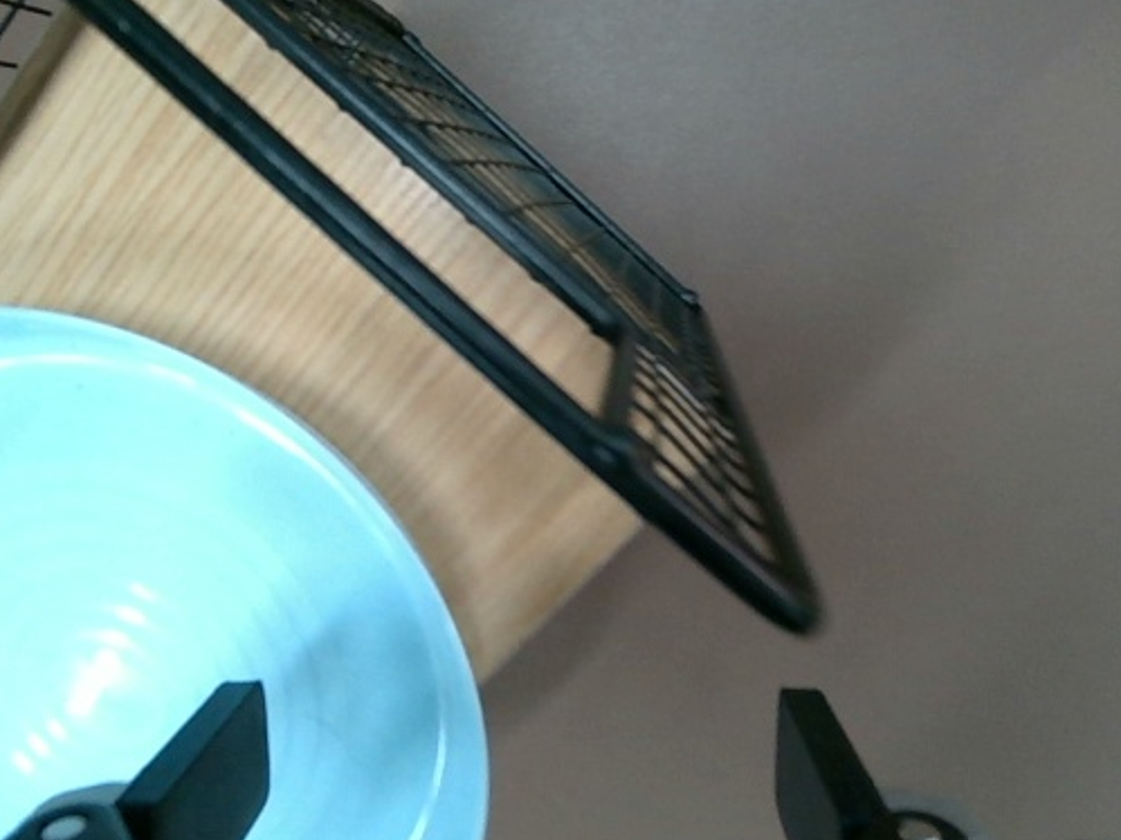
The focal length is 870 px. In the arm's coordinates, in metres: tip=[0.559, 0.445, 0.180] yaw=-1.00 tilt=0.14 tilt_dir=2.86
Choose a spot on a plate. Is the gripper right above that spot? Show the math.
Plate: at (104, 535)
Where the gripper would land: (605, 446)
Offset right in the picture ≈ -0.094 m
Offset up in the picture ≈ 0.026 m (measured in the arm's xy plane; from this camera angle, the point appears below the landing spot)
Picture right, in the arm's axes = (cos(yaw), sin(yaw)) = (cos(-1.00), sin(-1.00)) = (0.540, -0.841)
Picture up, in the arm's axes = (-sin(yaw), cos(yaw)) = (0.841, 0.540)
Move = offset right · picture right + offset up · picture up = -0.094 · (0.540, -0.841) + 0.026 · (0.841, 0.540) = (-0.029, 0.093) m
New position = tip + move = (0.559, 0.445) + (-0.029, 0.093) = (0.530, 0.538) m
Distance to move = √((-0.029)² + 0.093²) = 0.097 m
Lined up (within 0.02 m)? 0.097 ≥ 0.02, so no
